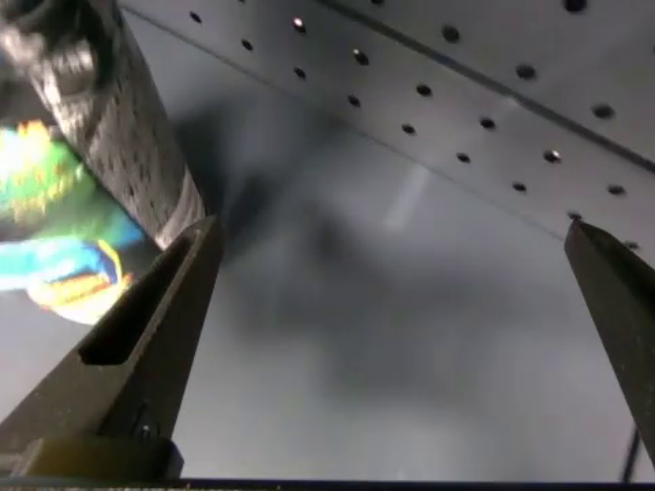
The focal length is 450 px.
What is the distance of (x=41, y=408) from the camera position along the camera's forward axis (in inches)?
2.78

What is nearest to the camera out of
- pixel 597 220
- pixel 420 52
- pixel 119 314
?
pixel 119 314

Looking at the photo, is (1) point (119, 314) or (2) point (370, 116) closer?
(1) point (119, 314)

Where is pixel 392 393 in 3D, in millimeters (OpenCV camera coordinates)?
(26, 60, 180)

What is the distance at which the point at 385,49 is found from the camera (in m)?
0.155

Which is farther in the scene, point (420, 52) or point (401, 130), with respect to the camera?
point (401, 130)

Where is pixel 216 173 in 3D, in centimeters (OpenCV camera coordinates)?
(-4.9, -3.2, 20.4)

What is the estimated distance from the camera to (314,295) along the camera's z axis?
19.1 cm

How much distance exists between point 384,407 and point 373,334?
0.095ft

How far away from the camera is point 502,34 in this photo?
128 millimetres

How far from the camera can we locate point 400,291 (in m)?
0.194

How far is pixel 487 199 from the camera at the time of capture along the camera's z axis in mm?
201

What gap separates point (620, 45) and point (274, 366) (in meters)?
0.157

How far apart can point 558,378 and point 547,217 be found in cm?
7.0

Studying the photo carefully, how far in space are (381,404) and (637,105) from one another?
13.8 centimetres

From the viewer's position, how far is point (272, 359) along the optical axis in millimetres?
182

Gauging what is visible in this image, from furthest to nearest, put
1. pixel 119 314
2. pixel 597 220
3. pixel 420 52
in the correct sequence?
pixel 597 220, pixel 420 52, pixel 119 314

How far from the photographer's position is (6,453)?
0.065 metres

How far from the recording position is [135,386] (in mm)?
77

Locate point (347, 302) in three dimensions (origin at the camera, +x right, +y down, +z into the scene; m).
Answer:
(0.009, 0.024, 0.191)

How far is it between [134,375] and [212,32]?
0.158 metres

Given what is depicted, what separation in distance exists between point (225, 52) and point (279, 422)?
0.154 m

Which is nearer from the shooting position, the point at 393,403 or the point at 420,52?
the point at 420,52
